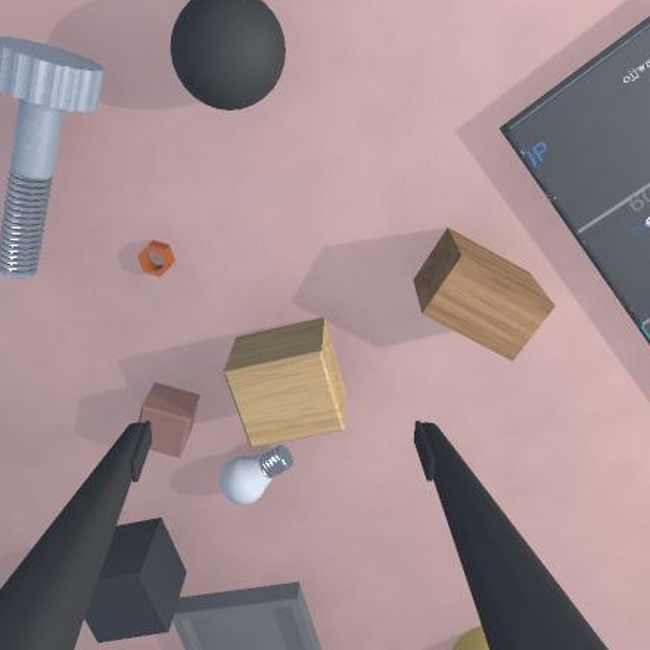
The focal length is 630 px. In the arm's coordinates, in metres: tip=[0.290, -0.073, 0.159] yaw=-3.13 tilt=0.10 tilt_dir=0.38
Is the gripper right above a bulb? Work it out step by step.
Bulb: at (254, 475)
Where the gripper would land: (309, 269)
Gap right in the image ≈ -0.022 m
Gap up in the image ≈ -0.096 m
Image right, in the arm's axes = (cos(yaw), sin(yaw)) = (cos(-3.13), sin(-3.13)) = (-1.000, -0.012)
Image up, in the arm's axes = (-sin(yaw), cos(yaw)) = (0.012, -1.000)
Move = gap right · image right + gap up · image up = -0.022 · (-1.000, -0.012) + (-0.096) · (0.012, -1.000) = (0.021, 0.096) m
Target = tip + move = (0.290, -0.073) + (0.021, 0.096) = (0.311, 0.023) m
Distance to move = √(0.021² + 0.096²) = 0.098 m
Lined up (within 0.02 m)? 0.098 ≥ 0.02, so no
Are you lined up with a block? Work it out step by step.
Block: at (286, 383)
Where the gripper would land: (309, 269)
Gap right in the image ≈ -0.006 m
Gap up in the image ≈ -0.037 m
Image right, in the arm's axes = (cos(yaw), sin(yaw)) = (cos(-3.13), sin(-3.13)) = (-1.000, -0.012)
Image up, in the arm's axes = (-sin(yaw), cos(yaw)) = (0.012, -1.000)
Move = gap right · image right + gap up · image up = -0.006 · (-1.000, -0.012) + (-0.037) · (0.012, -1.000) = (0.006, 0.037) m
Target = tip + move = (0.290, -0.073) + (0.006, 0.037) = (0.296, -0.036) m
Distance to move = √(0.006² + 0.037²) = 0.037 m
Lined up (within 0.02 m)? 0.037 ≥ 0.02, so no
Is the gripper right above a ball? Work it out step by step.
Ball: at (227, 49)
Where the gripper would land: (309, 269)
Gap right in the image ≈ -0.026 m
Gap up in the image ≈ 0.088 m
Image right, in the arm's axes = (cos(yaw), sin(yaw)) = (cos(-3.13), sin(-3.13)) = (-1.000, -0.012)
Image up, in the arm's axes = (-sin(yaw), cos(yaw)) = (0.012, -1.000)
Move = gap right · image right + gap up · image up = -0.026 · (-1.000, -0.012) + 0.088 · (0.012, -1.000) = (0.027, -0.088) m
Target = tip + move = (0.290, -0.073) + (0.027, -0.088) = (0.317, -0.161) m
Distance to move = √(0.027² + (-0.088)²) = 0.092 m
Lined up (within 0.02 m)? 0.092 ≥ 0.02, so no
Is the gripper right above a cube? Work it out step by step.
Cube: at (170, 417)
Where the gripper would land: (309, 269)
Gap right in the image ≈ -0.059 m
Gap up in the image ≈ -0.064 m
Image right, in the arm's axes = (cos(yaw), sin(yaw)) = (cos(-3.13), sin(-3.13)) = (-1.000, -0.012)
Image up, in the arm's axes = (-sin(yaw), cos(yaw)) = (0.012, -1.000)
Move = gap right · image right + gap up · image up = -0.059 · (-1.000, -0.012) + (-0.064) · (0.012, -1.000) = (0.058, 0.065) m
Target = tip + move = (0.290, -0.073) + (0.058, 0.065) = (0.348, -0.008) m
Distance to move = √(0.058² + 0.065²) = 0.087 m
Lined up (within 0.02 m)? 0.087 ≥ 0.02, so no
